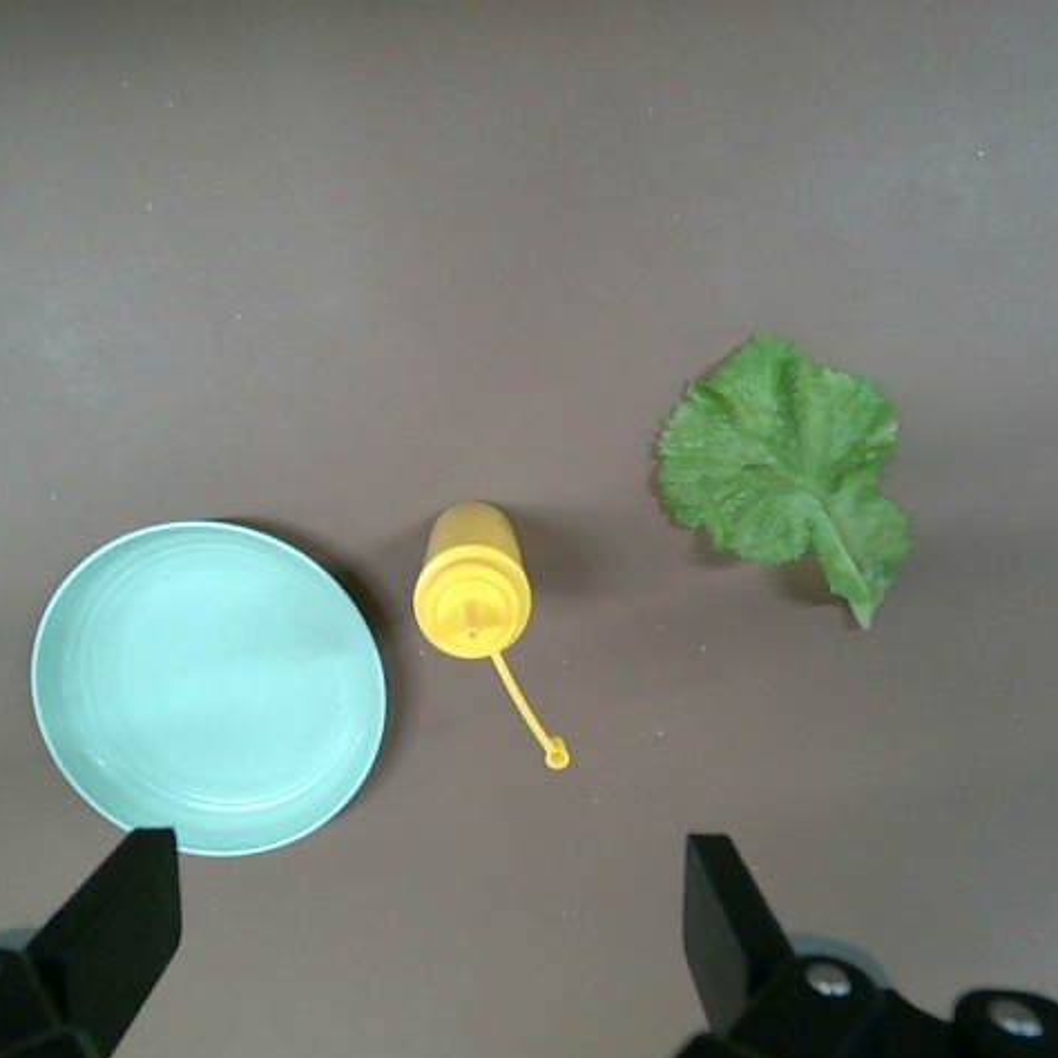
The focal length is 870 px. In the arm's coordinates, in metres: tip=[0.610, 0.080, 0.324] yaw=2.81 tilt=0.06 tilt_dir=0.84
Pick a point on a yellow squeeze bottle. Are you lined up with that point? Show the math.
Yellow squeeze bottle: pixel (474, 590)
Where the gripper would land: (475, 613)
Gap right in the picture ≈ 0.000 m
Gap up in the picture ≈ 0.009 m
Picture right, in the arm's axes = (cos(yaw), sin(yaw)) = (cos(2.81), sin(2.81)) = (-0.946, 0.326)
Picture up, in the arm's axes = (-sin(yaw), cos(yaw)) = (-0.326, -0.946)
Move = gap right × picture right + gap up × picture up = 0.000 × (-0.946, 0.326) + 0.009 × (-0.326, -0.946) = (-0.003, -0.009) m
New position = tip + move = (0.610, 0.080) + (-0.003, -0.009) = (0.607, 0.071) m
Distance to move = √((-0.003)² + (-0.009)²) = 0.009 m
Lined up (within 0.02 m)? 0.009 < 0.02, so yes
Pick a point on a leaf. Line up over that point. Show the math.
Leaf: pixel (775, 445)
Where the gripper would land: (475, 613)
Gap right in the picture ≈ 0.157 m
Gap up in the picture ≈ 0.054 m
Picture right, in the arm's axes = (cos(yaw), sin(yaw)) = (cos(2.81), sin(2.81)) = (-0.946, 0.326)
Picture up, in the arm's axes = (-sin(yaw), cos(yaw)) = (-0.326, -0.946)
Move = gap right × picture right + gap up × picture up = 0.157 × (-0.946, 0.326) + 0.054 × (-0.326, -0.946) = (-0.166, 0.000) m
New position = tip + move = (0.610, 0.080) + (-0.166, 0.000) = (0.444, 0.080) m
Distance to move = √((-0.166)² + 0.000²) = 0.166 m
Lined up before moving (within 0.02 m)? 0.166 ≥ 0.02, so no
